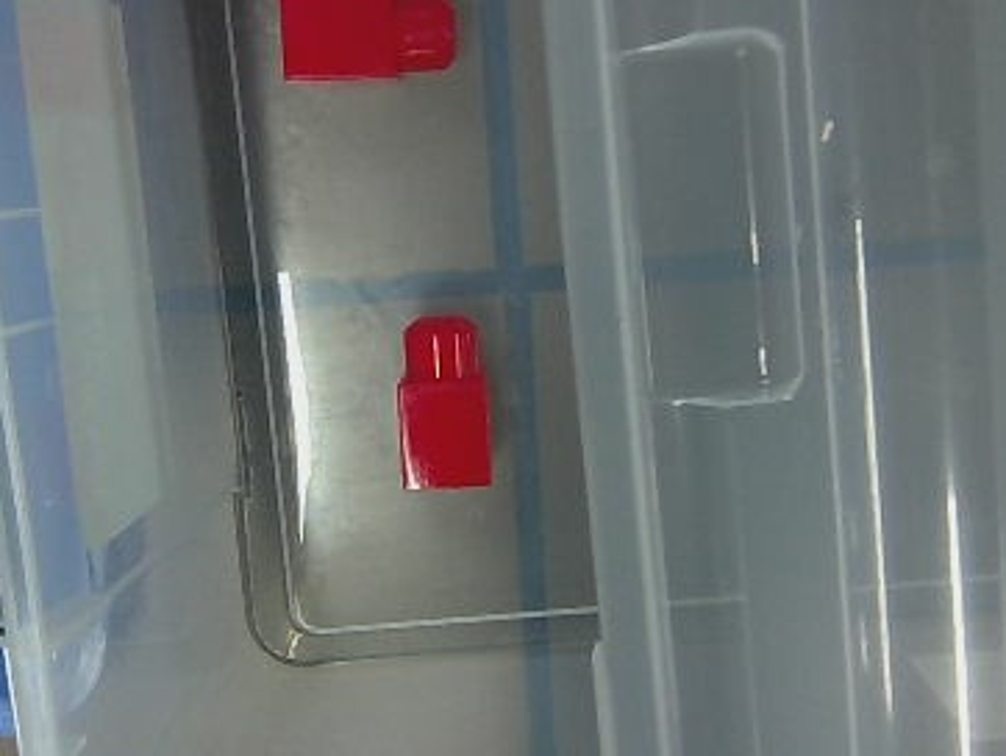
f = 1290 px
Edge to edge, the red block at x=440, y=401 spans 0.030 m.
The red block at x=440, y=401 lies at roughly 0.434 m from the camera.
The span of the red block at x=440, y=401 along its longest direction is 0.058 m.
